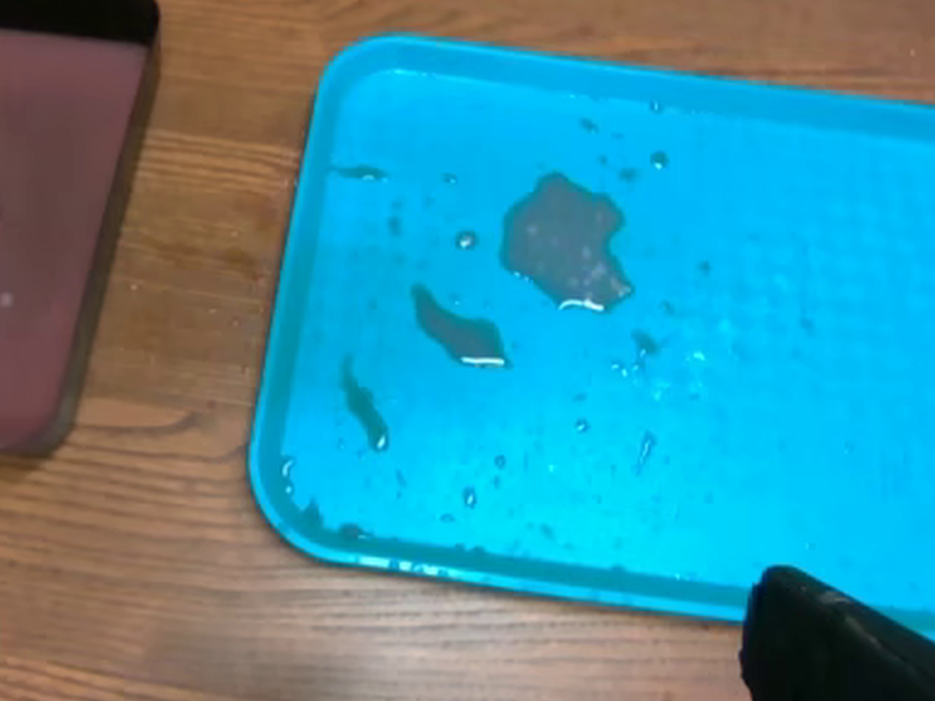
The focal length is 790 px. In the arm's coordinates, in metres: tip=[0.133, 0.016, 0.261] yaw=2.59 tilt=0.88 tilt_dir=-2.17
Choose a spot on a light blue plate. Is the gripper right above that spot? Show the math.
Light blue plate: pixel (814, 412)
Going straight down, the gripper lands at: (315, 655)
Offset right in the picture: about 0.246 m
Offset up in the picture: about 0.115 m
Picture right, in the arm's axes = (cos(yaw), sin(yaw)) = (cos(2.59), sin(2.59)) = (-0.852, 0.524)
Picture up, in the arm's axes = (-sin(yaw), cos(yaw)) = (-0.524, -0.852)
Move = offset right * picture right + offset up * picture up = 0.246 * (-0.852, 0.524) + 0.115 * (-0.524, -0.852) = (-0.270, 0.031) m
Target = tip + move = (0.133, 0.016) + (-0.270, 0.031) = (-0.137, 0.047) m
Distance to move = sqrt((-0.270)^2 + 0.031^2) = 0.272 m
Lined up (within 0.02 m)? 0.272 >= 0.02, so no
